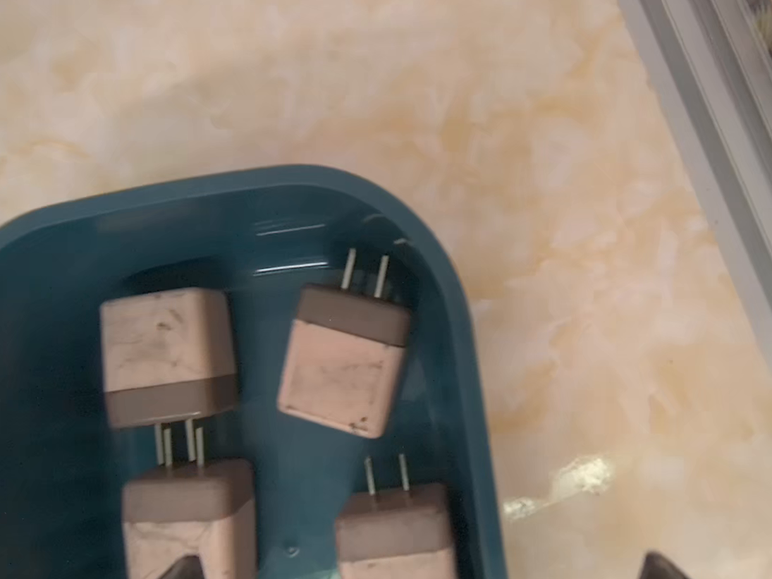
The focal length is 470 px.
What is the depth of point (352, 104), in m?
0.20
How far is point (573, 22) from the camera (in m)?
0.20
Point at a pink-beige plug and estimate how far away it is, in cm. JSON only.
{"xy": [348, 333], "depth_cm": 17.1}
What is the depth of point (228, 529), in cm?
17.6
